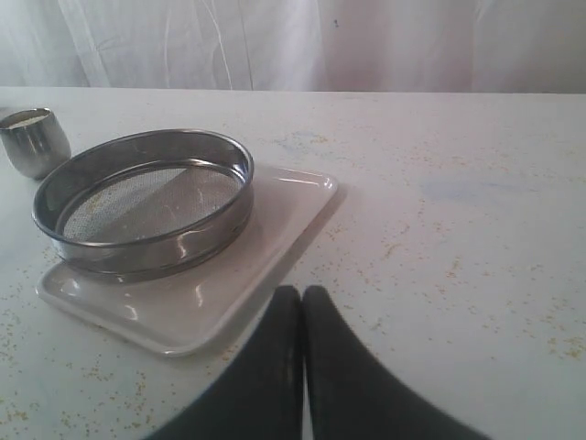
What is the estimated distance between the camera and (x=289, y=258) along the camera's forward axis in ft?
1.303

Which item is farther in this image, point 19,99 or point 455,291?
point 19,99

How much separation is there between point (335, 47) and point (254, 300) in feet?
1.718

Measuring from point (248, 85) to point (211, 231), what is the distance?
1.780 feet

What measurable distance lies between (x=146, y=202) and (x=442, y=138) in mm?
356

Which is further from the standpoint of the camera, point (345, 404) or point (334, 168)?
point (334, 168)

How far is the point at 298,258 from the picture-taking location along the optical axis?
1.299 ft

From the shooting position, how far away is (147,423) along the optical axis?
0.928 feet

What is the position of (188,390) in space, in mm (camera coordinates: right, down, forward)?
(-68, 124, 299)

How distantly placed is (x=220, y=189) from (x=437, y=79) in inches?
16.44

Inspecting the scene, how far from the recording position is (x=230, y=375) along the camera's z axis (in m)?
0.077

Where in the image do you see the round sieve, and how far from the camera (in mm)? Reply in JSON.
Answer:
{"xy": [145, 202], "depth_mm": 497}

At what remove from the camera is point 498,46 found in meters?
0.656

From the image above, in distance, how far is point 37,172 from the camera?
0.565 metres

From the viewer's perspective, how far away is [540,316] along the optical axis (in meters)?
0.317

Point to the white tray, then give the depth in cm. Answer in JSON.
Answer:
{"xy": [228, 284], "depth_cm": 37.7}

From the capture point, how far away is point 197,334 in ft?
1.104

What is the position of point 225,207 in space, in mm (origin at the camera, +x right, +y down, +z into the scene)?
(-57, 5, 386)

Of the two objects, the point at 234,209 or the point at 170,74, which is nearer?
the point at 234,209
